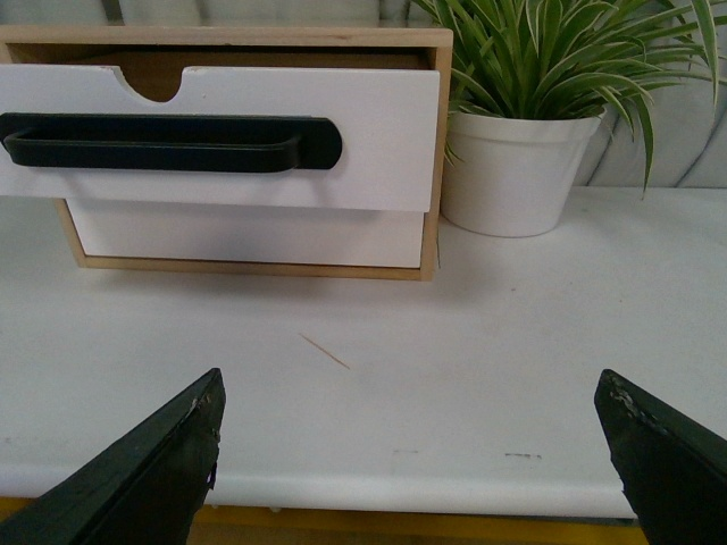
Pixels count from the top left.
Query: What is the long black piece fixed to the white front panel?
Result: A drawer handle
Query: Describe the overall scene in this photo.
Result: A pale tabletop holds a small wooden box unit with white drawers, the upper one pulled partly open, beside a leafy plant in a pot. Two dark gripper fingers reach in from the lower corners. Light-coloured padded or quilted material is visible behind the table.
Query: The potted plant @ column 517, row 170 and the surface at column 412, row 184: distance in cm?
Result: approximately 22.3 centimeters
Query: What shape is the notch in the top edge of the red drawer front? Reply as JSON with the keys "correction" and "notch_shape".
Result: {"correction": "The drawer front is white, not red", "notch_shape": "rounded, like a half circle"}
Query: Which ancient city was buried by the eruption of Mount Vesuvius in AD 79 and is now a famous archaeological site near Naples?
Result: Pompeii was buried by the eruption of Mount Vesuvius in AD 79.
